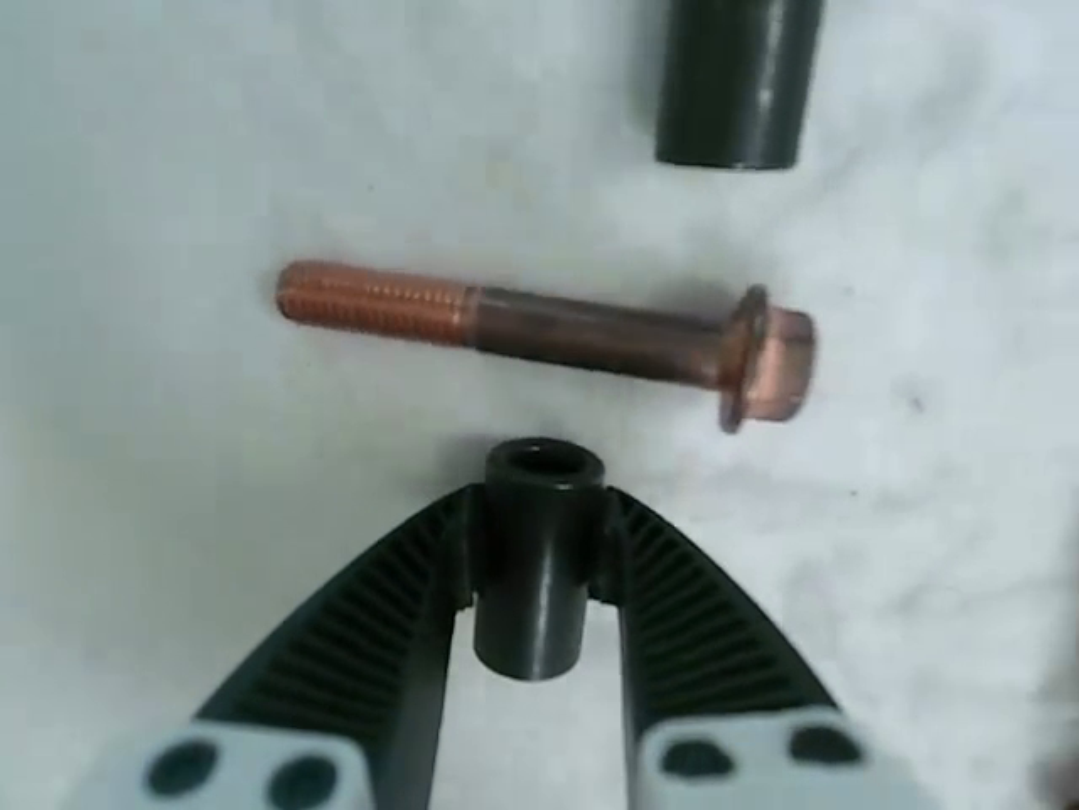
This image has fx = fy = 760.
i wonder if the short black sleeve is wider than 0.35 inches
(Y/N)
Y

Compute the depth of the copper bolt in camera coordinates. In inches, please. Roughly is fine. Leave out the unit.
5

How much distance separates the camera from the short black sleeve (inches)? Roughly is fine. Leave out the unit.
5

